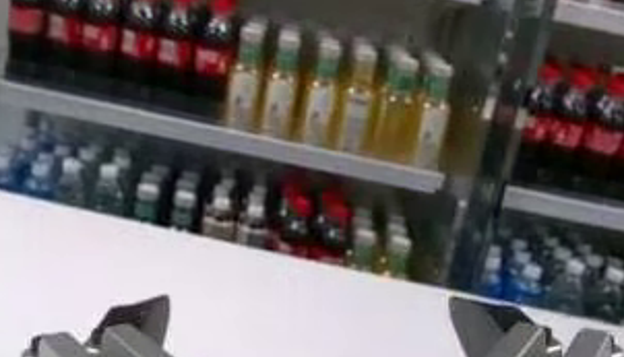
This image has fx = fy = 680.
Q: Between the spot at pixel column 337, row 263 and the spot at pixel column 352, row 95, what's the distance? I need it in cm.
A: 32.8 cm
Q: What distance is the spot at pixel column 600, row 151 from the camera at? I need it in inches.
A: 52.6 in
